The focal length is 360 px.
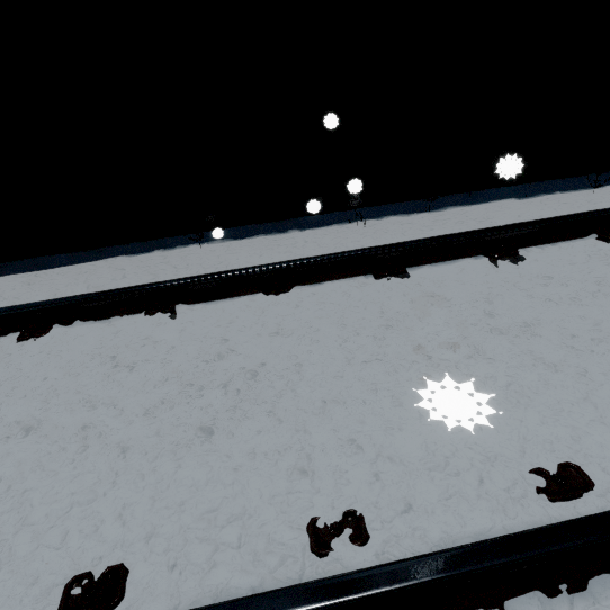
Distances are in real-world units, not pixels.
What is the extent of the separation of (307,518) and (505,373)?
1250 millimetres

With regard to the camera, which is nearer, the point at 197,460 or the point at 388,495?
the point at 388,495

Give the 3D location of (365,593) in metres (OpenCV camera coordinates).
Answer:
(0.17, 0.81, 1.02)

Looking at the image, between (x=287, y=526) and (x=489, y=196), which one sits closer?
(x=287, y=526)

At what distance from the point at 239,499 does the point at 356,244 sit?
2411 mm

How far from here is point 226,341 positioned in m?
2.32

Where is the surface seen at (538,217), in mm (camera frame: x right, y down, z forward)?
(2220, -833, 3483)

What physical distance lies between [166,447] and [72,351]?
3.90 ft

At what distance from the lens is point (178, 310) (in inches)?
105

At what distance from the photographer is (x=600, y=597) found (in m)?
1.12

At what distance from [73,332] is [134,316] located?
0.42m

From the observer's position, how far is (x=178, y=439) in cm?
172

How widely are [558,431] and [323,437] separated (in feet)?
3.35

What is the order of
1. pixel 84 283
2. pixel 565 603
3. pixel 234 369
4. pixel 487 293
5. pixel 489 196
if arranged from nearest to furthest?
pixel 565 603, pixel 234 369, pixel 487 293, pixel 84 283, pixel 489 196

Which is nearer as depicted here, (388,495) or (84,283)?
(388,495)

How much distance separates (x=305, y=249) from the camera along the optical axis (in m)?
3.37

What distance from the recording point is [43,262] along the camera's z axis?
4.17m

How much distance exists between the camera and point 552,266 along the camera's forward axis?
2.77 meters

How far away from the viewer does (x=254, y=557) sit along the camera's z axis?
4.18 ft

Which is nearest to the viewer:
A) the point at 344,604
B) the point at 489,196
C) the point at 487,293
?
the point at 344,604

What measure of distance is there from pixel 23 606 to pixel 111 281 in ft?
7.86

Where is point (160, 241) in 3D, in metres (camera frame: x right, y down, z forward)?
(-1.78, -0.78, 4.36)

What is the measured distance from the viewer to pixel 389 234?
3452 mm
